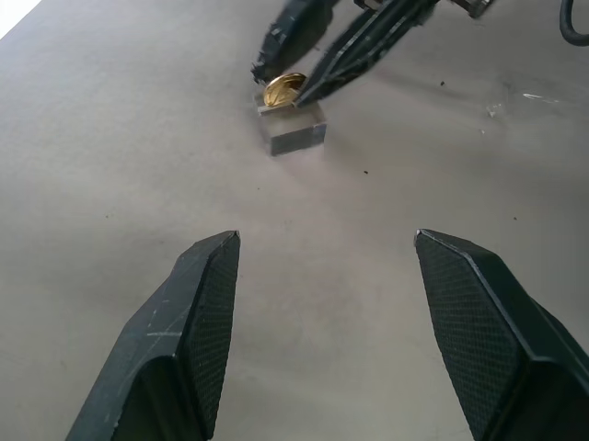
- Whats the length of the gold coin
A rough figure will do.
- 2 centimetres
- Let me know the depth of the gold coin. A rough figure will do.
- 18 centimetres
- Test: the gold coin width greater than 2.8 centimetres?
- nope
